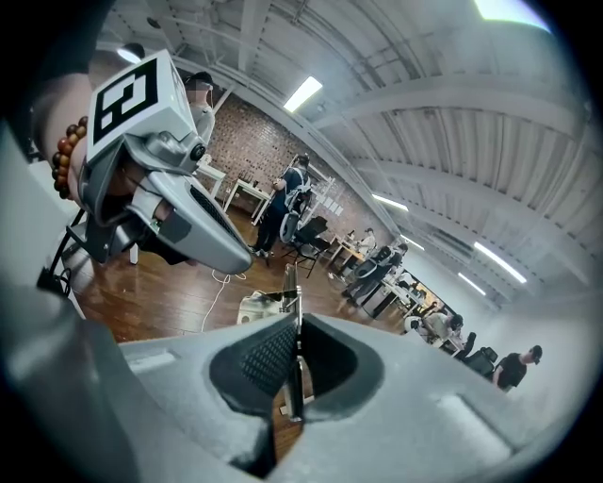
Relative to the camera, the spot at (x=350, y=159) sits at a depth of 3.76 meters.
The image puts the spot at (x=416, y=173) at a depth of 2.12 meters.
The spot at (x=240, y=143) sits 2.71 meters from the camera.
